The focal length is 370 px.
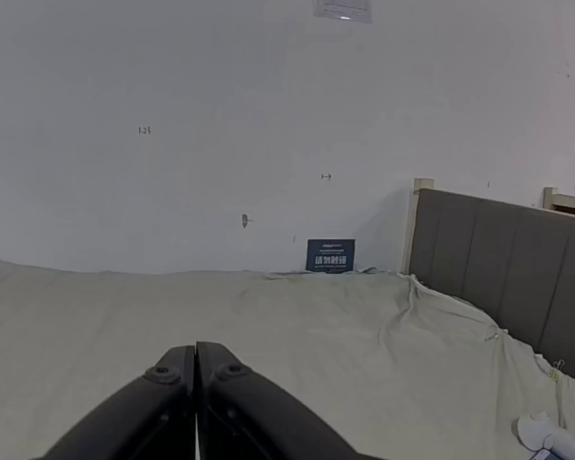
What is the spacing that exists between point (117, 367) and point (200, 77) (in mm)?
903

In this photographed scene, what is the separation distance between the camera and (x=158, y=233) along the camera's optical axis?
3.790 feet

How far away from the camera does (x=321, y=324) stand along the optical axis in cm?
85.7

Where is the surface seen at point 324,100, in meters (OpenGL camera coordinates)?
(0.137, 0.434, -1.200)

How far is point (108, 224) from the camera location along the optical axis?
1109 mm

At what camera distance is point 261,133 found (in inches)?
46.12

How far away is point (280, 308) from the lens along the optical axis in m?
0.937

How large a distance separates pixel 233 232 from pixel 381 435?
33.23 inches

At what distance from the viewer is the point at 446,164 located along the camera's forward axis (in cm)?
136.2

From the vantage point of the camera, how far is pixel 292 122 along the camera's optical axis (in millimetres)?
1189

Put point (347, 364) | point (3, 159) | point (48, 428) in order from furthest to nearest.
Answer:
point (3, 159) → point (347, 364) → point (48, 428)

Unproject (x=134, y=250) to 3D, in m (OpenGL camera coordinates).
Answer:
(-0.504, -0.074, -1.146)

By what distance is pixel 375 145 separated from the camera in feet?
4.183

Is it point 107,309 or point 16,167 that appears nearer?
point 107,309

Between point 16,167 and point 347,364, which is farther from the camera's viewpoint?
point 16,167

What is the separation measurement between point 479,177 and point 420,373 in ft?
3.424

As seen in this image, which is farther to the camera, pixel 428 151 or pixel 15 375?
pixel 428 151

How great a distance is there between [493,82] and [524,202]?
0.553 metres

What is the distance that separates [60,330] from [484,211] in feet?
3.462

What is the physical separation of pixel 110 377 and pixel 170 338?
0.606 ft

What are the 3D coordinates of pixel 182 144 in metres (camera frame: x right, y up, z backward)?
(-0.333, 0.275, -1.117)

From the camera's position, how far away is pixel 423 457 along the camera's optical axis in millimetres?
447

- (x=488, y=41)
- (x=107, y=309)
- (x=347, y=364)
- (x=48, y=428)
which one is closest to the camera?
(x=48, y=428)
